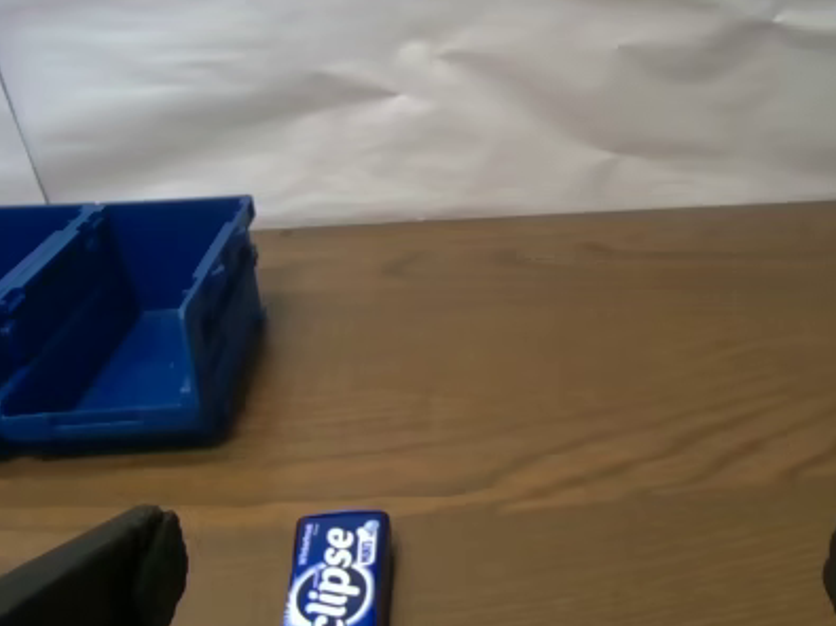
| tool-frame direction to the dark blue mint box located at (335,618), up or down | down |
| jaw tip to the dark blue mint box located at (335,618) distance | 18.7cm |
